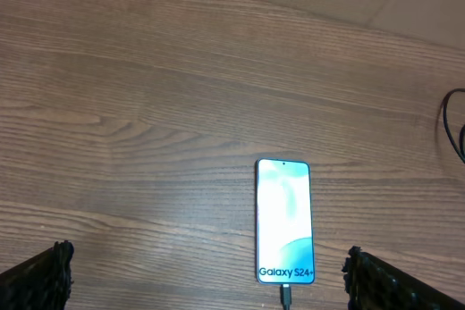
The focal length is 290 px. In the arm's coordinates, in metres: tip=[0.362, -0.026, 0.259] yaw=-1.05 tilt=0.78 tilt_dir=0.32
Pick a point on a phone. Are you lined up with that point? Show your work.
Phone: pixel (285, 245)
Where the gripper would land if lowered straight down: (166, 254)
Error right in the image ≈ 0.146 m
Error up in the image ≈ 0.012 m
Image right, in the arm's axes = (cos(yaw), sin(yaw)) = (cos(-1.05), sin(-1.05)) = (0.498, -0.867)
Image up, in the arm's axes = (-sin(yaw), cos(yaw)) = (0.867, 0.498)
Move = error right * image right + error up * image up = 0.146 * (0.498, -0.867) + 0.012 * (0.867, 0.498) = (0.083, -0.121) m
New position = tip + move = (0.362, -0.026) + (0.083, -0.121) = (0.445, -0.147) m
Length of the move = sqrt(0.083^2 + (-0.121)^2) = 0.147 m
Lined up (within 0.02 m)? 0.147 >= 0.02, so no
